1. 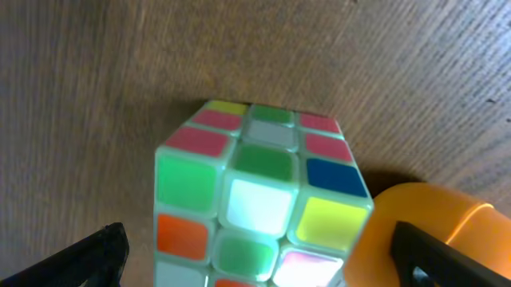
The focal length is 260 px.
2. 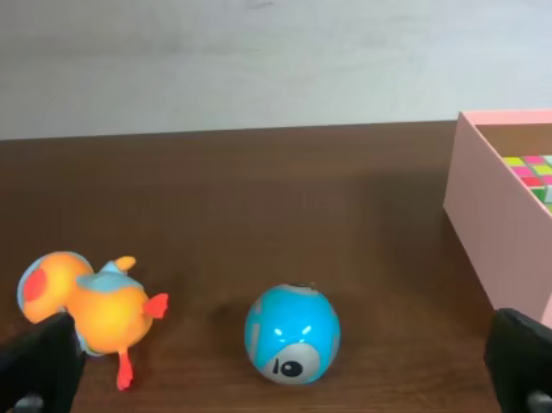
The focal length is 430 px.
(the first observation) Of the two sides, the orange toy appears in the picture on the right.
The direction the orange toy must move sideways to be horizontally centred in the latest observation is right.
